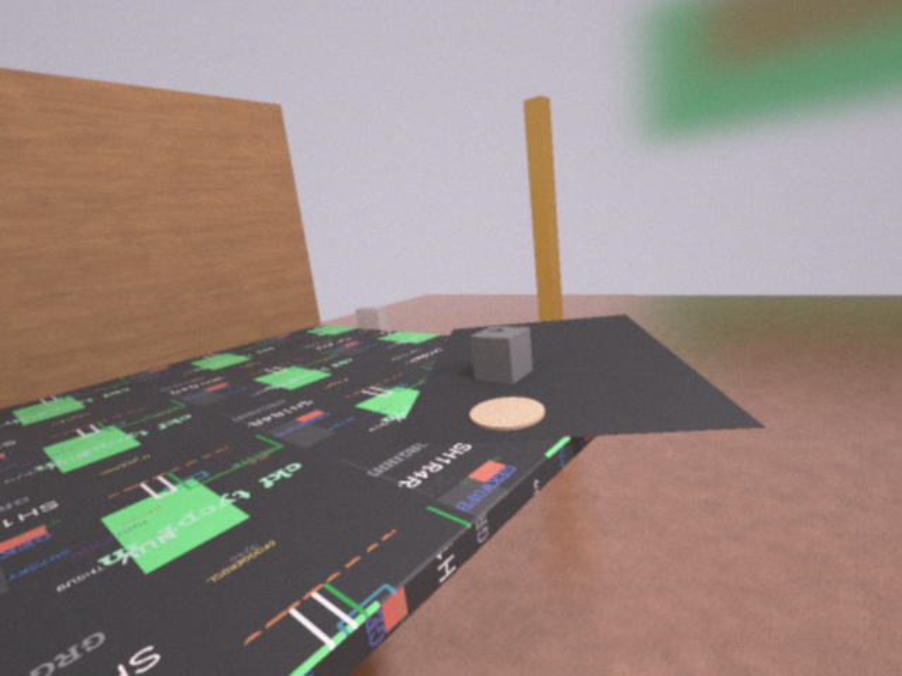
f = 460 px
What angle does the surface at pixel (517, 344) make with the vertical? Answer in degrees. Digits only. 1
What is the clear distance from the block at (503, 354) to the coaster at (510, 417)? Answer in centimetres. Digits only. 6.3
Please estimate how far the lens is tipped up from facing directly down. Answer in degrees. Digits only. 77
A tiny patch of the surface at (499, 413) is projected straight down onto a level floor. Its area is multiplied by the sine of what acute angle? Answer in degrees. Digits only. 90
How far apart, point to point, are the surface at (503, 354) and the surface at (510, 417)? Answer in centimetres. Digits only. 13.8
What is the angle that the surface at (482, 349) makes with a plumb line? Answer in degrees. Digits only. 0
